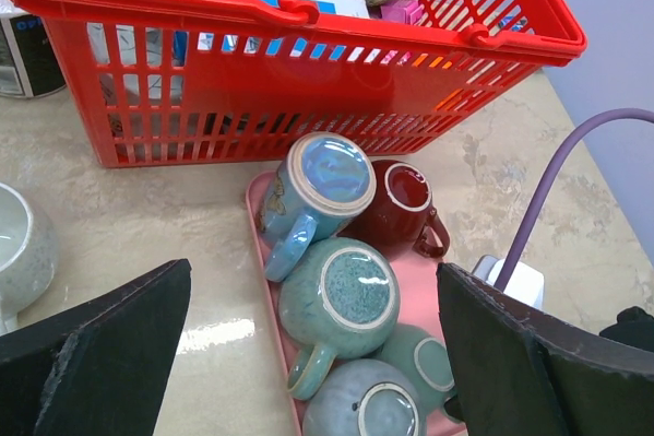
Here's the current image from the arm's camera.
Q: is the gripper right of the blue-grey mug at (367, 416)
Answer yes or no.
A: no
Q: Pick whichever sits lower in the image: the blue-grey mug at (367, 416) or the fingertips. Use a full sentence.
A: In the image, the blue-grey mug at (367, 416) appears lower than the fingertips.
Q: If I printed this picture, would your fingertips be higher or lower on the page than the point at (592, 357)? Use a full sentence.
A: The fingertips are higher in the picture.
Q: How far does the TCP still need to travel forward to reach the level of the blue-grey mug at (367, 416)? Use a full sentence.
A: The forward distance from the fingertips along the gripper's pointing direction to the blue-grey mug at (367, 416) is 0.9 centimeters.
